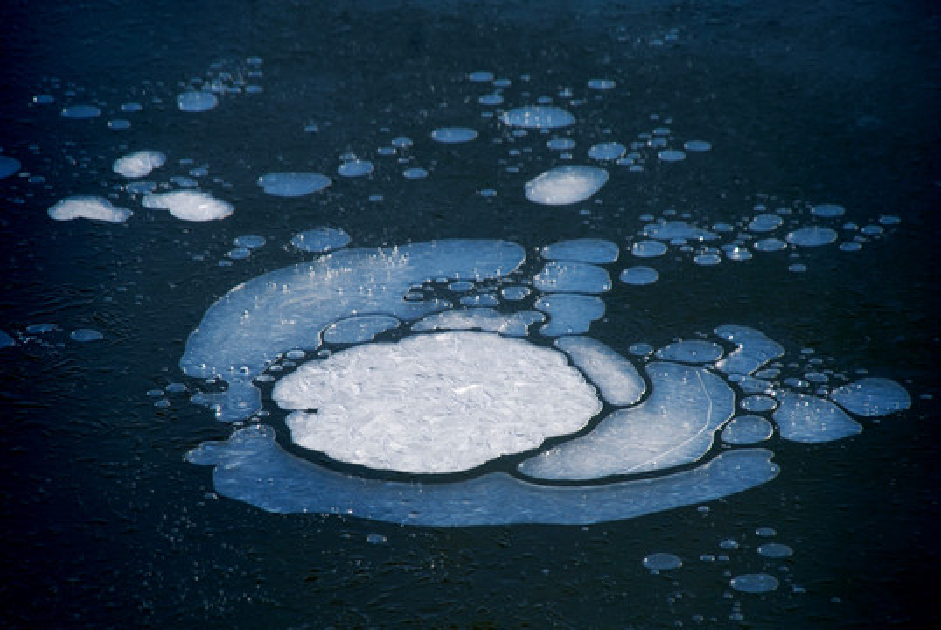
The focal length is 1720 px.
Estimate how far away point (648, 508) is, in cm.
150.9
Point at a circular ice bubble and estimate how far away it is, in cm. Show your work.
Position in the image: (434, 399)
Opposite edges: (284, 406), (595, 396)
Apparent span = √((595 - 284)² + (406 - 396)²) = 311 px
Physical span ≈ 29.6 cm
Depth = focal length × physical span / apparent span = 1720 × 29.6 / 311 = 163.7 cm
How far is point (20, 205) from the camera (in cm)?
195.0
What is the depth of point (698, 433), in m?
1.594
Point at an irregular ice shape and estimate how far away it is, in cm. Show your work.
Position in the image: (460, 499)
Opposite edges: (188, 457), (770, 478)
Apparent span = √((770 - 188)² + (478 - 457)²) = 582 px
Physical span ≈ 51.8 cm
Depth = focal length × physical span / apparent span = 1720 × 51.8 / 582 = 153.1 cm
